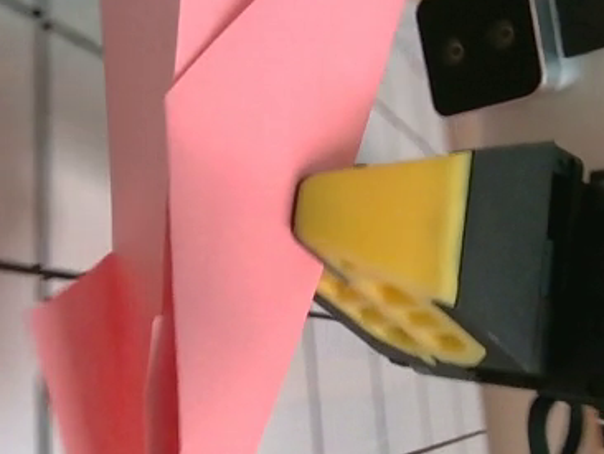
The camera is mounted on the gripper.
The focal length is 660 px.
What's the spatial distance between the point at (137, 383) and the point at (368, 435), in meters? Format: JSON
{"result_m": 0.335}
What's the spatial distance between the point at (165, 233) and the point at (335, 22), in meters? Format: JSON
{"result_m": 0.065}
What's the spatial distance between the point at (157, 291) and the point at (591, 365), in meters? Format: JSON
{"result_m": 0.111}
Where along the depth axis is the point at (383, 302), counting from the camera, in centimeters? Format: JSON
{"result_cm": 16.0}
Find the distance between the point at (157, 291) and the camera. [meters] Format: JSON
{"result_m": 0.131}
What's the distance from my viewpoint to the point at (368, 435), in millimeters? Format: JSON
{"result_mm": 444}
